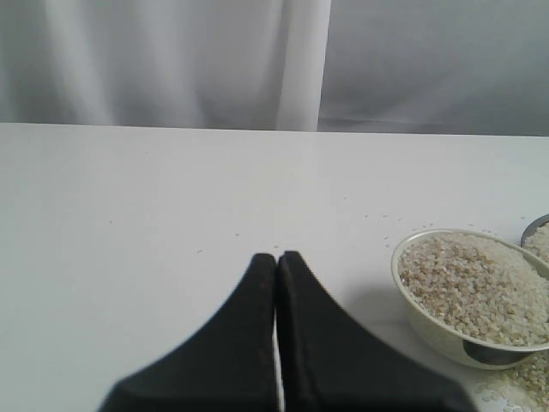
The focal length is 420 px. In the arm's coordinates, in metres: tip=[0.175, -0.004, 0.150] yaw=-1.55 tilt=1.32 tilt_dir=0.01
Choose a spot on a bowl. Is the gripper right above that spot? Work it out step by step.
Bowl: at (405, 287)
Spot straight below the gripper: below the picture
Gap right in the picture: about 0.102 m
Gap up in the picture: about 0.133 m
Picture right, in the arm's axes = (cos(yaw), sin(yaw)) = (cos(-1.55), sin(-1.55)) = (0.021, -1.000)
Picture up, in the arm's axes = (-sin(yaw), cos(yaw)) = (1.000, 0.021)
Move = gap right * picture right + gap up * picture up = 0.102 * (0.021, -1.000) + 0.133 * (1.000, 0.021) = (0.135, -0.099) m
Target = tip + move = (0.175, -0.004) + (0.135, -0.099) = (0.310, -0.103) m
Length of the move = sqrt(0.135^2 + (-0.099)^2) = 0.167 m
Lined up (within 0.02 m)? 0.167 >= 0.02, so no
